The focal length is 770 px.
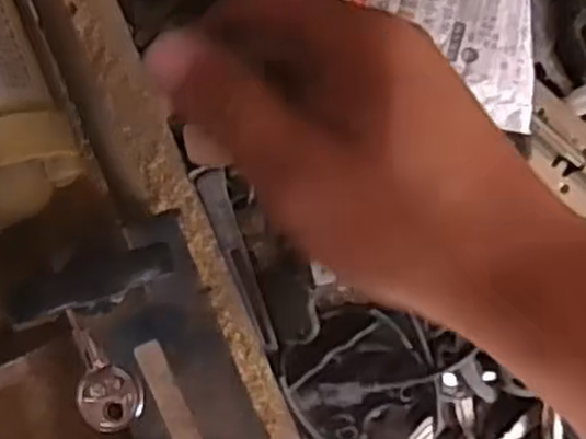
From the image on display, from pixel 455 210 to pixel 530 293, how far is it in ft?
0.090

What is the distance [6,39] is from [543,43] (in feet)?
0.860

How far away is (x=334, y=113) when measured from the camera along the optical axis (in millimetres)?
208

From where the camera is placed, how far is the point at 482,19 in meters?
0.353

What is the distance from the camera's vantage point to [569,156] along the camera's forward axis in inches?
15.51

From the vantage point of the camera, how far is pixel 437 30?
1.136 ft

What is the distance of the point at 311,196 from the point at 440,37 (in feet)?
0.554

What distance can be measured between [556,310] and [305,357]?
0.175m

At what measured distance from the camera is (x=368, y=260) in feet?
0.692

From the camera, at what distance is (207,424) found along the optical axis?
29.2 cm

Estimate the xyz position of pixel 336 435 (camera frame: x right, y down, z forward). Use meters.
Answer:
(0.018, 0.102, 0.380)

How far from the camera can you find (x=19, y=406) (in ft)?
1.044

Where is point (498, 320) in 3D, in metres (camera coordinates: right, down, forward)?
(0.050, 0.025, 0.211)

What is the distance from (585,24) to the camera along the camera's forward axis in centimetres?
39.1

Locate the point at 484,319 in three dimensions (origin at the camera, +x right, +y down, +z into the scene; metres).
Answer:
(0.047, 0.025, 0.211)

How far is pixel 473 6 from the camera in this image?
35.2 centimetres

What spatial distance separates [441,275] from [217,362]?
0.375ft

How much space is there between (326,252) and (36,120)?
0.103 m
